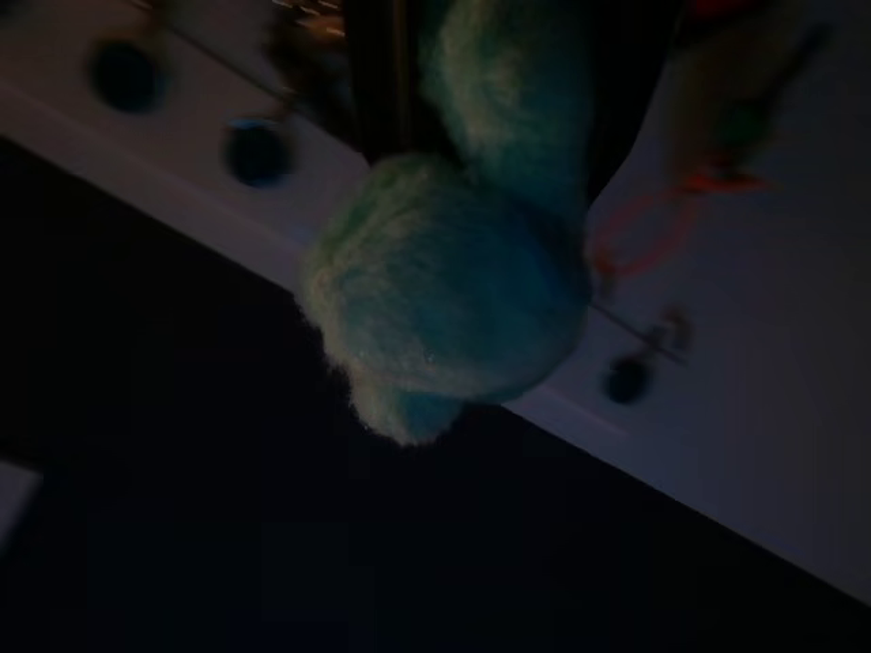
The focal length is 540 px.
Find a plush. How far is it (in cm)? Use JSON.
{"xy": [445, 285], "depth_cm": 6.1}
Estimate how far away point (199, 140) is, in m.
0.187
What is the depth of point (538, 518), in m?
0.285
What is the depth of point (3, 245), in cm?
19.7
